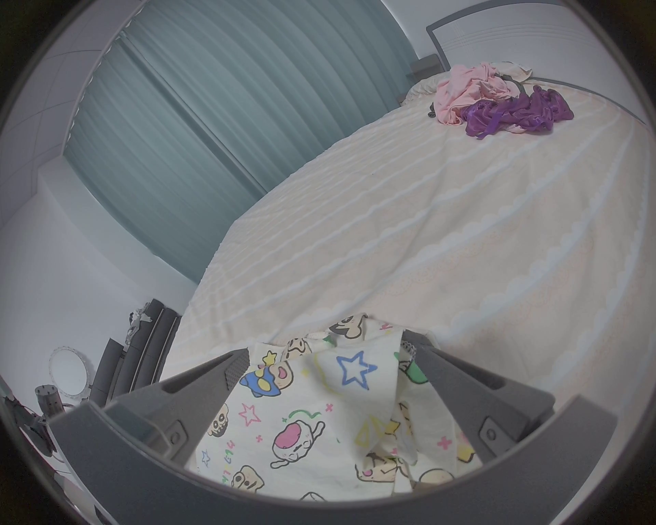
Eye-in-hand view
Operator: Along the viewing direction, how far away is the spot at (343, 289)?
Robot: 22.3 cm
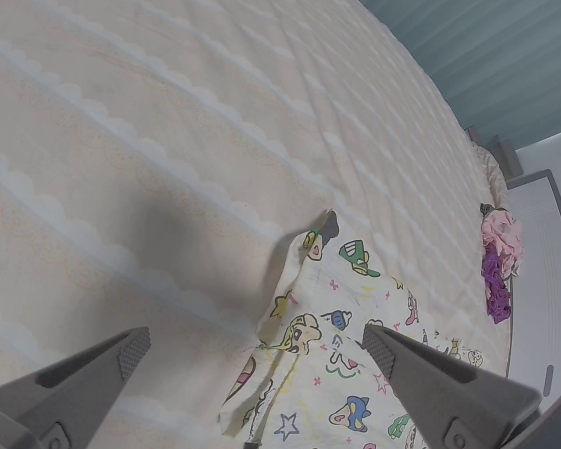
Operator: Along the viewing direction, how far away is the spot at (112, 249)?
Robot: 11.9 cm
